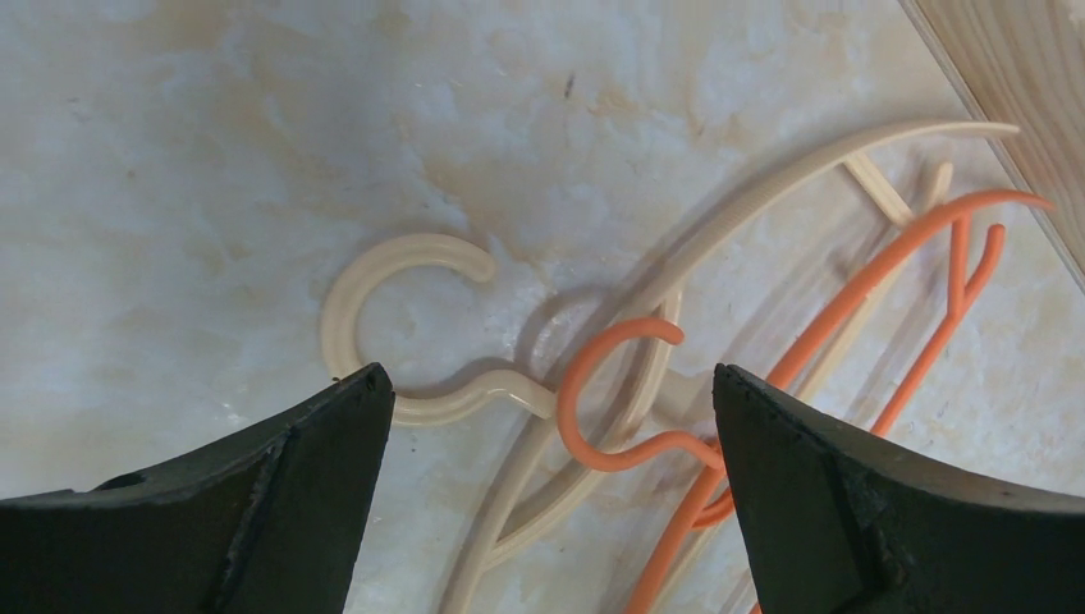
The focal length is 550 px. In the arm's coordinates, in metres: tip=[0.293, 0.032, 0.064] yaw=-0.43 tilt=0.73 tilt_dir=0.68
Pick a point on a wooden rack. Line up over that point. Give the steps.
Wooden rack: at (1025, 65)
Spot straight below the gripper: (496, 330)
Offset right in the image ~ 0.213 m
Offset up in the image ~ 0.099 m
Image right, in the arm's axes = (cos(yaw), sin(yaw)) = (cos(-0.43), sin(-0.43)) = (0.909, -0.417)
Image up, in the arm's axes = (-sin(yaw), cos(yaw)) = (0.417, 0.909)
Move = offset right * image right + offset up * image up = 0.213 * (0.909, -0.417) + 0.099 * (0.417, 0.909) = (0.235, 0.001) m
New position = tip + move = (0.293, 0.032) + (0.235, 0.001) = (0.528, 0.033) m
Length of the move = sqrt(0.235**2 + 0.001**2) = 0.235 m
Lined up already (within 0.02 m)? 0.235 >= 0.02, so no
